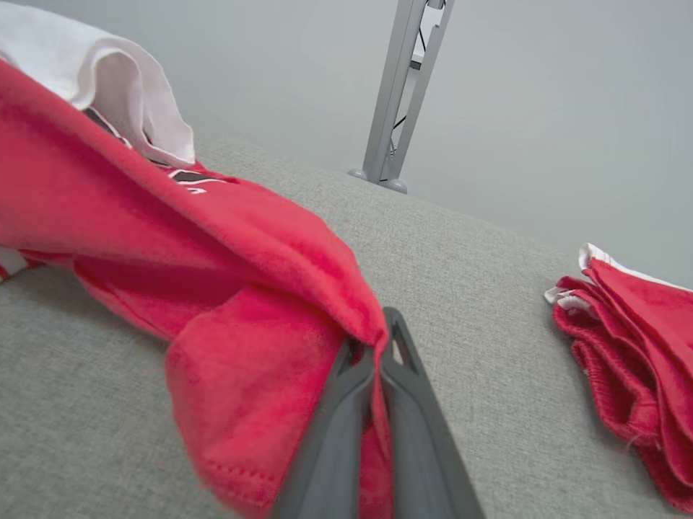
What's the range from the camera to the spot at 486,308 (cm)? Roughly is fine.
Maybe 22 centimeters.

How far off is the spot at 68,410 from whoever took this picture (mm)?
133 millimeters or so.

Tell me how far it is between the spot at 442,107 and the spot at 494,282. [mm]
About 401 millimeters apart.

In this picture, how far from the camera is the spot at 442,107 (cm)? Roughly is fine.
Its depth is about 56 centimeters.

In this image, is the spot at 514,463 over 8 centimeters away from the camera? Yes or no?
Yes

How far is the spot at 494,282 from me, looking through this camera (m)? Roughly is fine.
The camera is 0.25 meters from the spot at 494,282.

